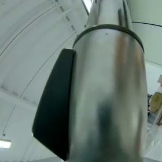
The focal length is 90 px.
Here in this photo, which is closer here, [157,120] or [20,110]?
[20,110]

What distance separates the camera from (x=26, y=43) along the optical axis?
1472 mm

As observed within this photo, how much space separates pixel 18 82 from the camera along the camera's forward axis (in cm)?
155.0

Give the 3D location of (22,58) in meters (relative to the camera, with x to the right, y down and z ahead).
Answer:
(-1.023, -0.432, 1.499)

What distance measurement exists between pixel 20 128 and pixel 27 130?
22.5 cm

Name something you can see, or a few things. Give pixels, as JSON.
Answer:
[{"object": "wand", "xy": [109, 98]}]

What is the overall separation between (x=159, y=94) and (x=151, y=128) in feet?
6.777

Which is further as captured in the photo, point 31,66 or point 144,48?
point 144,48

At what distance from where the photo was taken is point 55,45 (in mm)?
1847

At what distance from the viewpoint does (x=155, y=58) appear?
290.3 cm

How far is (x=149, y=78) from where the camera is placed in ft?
12.496

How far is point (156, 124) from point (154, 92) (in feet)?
7.107

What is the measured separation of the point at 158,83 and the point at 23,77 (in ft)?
17.371

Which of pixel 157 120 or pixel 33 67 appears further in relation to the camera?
pixel 157 120

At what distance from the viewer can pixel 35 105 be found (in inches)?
69.97

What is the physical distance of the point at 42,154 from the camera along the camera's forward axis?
2.209 m

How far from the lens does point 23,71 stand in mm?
1566

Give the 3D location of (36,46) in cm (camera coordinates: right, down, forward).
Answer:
(-80.3, -66.0, 160.4)
